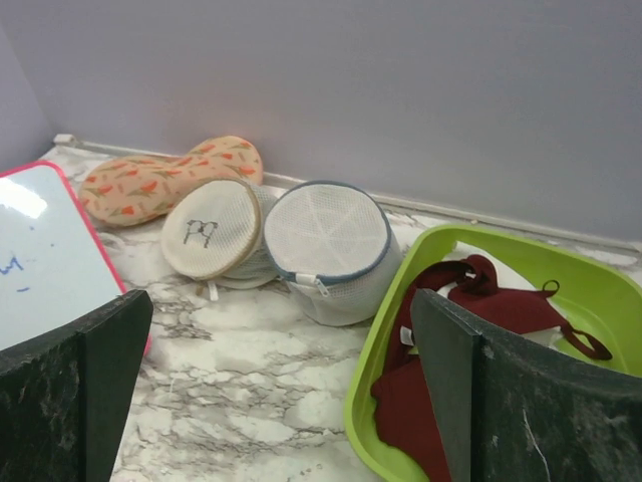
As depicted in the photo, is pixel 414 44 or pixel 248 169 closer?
pixel 414 44

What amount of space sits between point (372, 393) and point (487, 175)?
399 mm

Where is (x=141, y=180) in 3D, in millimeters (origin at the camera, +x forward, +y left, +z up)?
(699, 294, 100)

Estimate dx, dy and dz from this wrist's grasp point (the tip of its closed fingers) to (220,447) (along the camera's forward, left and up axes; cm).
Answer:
(31.7, 9.5, -20.6)

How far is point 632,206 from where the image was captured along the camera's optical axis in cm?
65.8

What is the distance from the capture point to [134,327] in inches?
5.14

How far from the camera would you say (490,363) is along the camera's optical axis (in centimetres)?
9.2

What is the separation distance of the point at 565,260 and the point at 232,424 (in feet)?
1.49

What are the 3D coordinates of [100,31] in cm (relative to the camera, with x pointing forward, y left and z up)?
(72.1, 37.7, 35.8)

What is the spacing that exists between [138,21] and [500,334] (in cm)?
77.3

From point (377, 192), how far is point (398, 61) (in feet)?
0.77

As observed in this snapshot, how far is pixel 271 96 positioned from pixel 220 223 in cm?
25.3

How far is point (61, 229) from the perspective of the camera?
0.54 meters

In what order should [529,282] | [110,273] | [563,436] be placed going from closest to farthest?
[563,436] → [110,273] → [529,282]

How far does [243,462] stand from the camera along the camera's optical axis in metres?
0.46

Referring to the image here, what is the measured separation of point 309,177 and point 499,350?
73.0 centimetres

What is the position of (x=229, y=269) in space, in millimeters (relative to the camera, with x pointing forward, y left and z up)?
(567, 121, -38)

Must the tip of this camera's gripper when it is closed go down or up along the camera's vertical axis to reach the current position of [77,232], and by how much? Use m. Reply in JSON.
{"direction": "up", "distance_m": 0.030}

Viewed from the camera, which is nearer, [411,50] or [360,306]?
[360,306]

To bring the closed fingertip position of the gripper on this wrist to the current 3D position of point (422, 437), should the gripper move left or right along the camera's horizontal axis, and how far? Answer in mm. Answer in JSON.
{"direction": "right", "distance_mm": 119}

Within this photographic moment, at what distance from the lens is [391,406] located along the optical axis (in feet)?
1.56

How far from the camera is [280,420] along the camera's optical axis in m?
0.49

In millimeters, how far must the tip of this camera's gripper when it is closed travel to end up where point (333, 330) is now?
436

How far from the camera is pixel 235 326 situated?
0.57m

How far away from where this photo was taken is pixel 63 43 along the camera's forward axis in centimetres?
76.3

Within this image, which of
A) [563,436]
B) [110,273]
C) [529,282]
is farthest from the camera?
[529,282]

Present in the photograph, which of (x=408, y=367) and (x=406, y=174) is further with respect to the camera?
(x=406, y=174)
